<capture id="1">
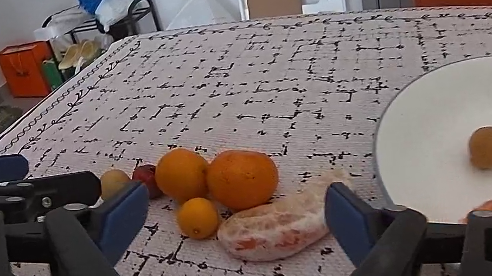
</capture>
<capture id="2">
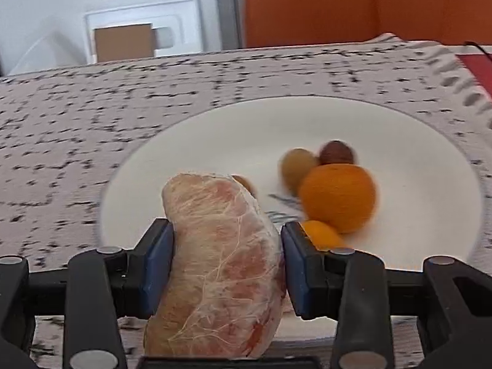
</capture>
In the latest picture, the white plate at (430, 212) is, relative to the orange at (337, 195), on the right.
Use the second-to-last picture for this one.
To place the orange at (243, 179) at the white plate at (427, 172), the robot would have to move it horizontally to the right in the image.
